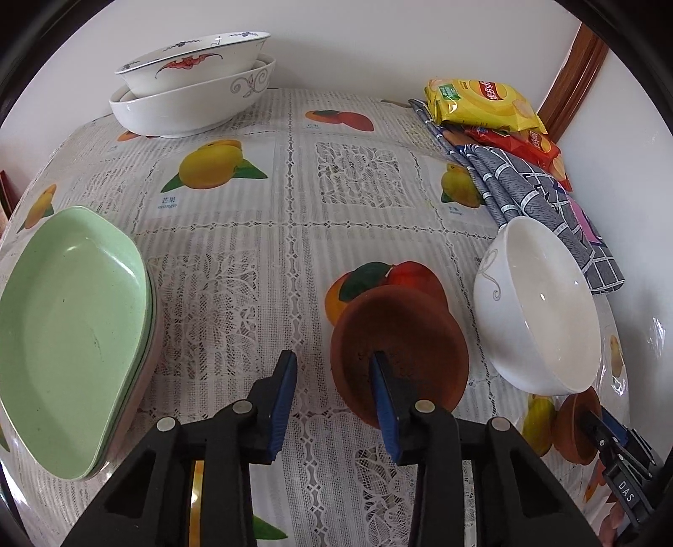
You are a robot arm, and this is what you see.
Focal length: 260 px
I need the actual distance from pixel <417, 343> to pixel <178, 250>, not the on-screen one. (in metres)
0.157
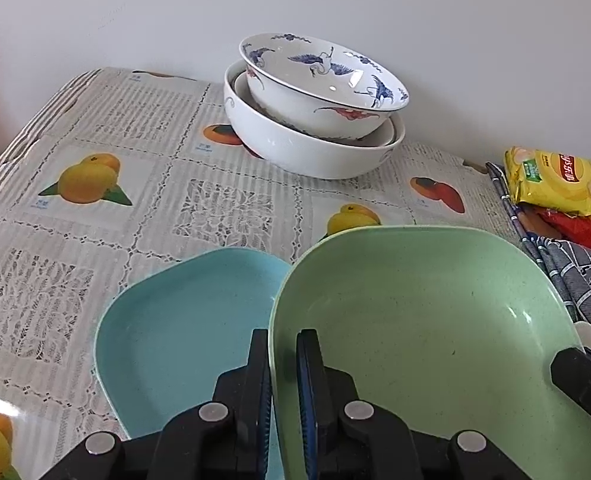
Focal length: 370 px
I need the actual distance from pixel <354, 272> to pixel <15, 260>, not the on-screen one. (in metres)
0.242
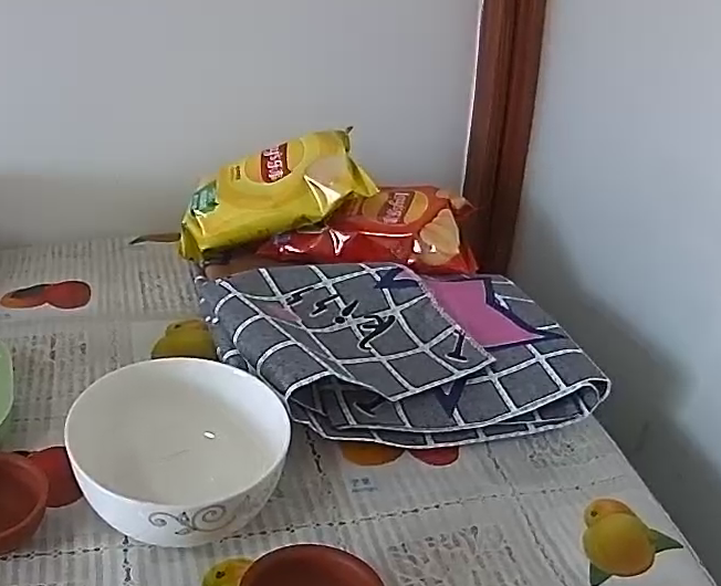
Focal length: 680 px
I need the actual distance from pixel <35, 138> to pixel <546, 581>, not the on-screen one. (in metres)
0.611
